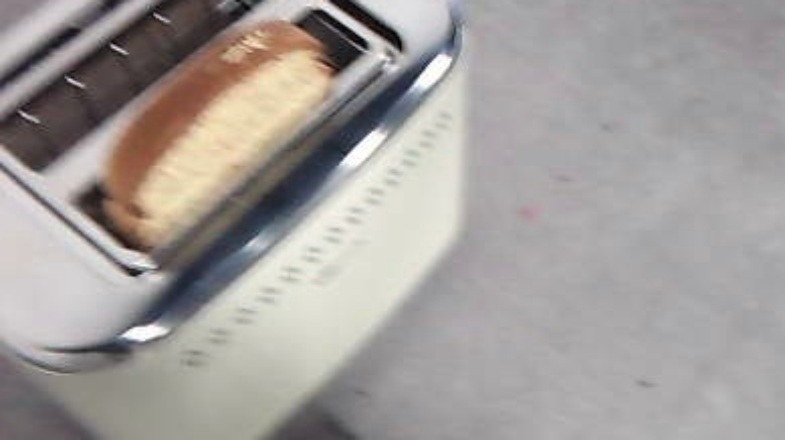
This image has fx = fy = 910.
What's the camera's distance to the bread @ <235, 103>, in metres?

Looking through the camera, the bread @ <235, 103> is about 0.343 m away.

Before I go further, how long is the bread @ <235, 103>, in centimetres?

The longest measurement of the bread @ <235, 103> is around 10.8 cm.

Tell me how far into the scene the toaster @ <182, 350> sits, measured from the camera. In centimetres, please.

The camera is separated from the toaster @ <182, 350> by 37.1 cm.

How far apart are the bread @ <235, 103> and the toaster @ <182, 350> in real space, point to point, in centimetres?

The real-world distance between the bread @ <235, 103> and the toaster @ <182, 350> is approximately 10.1 cm.

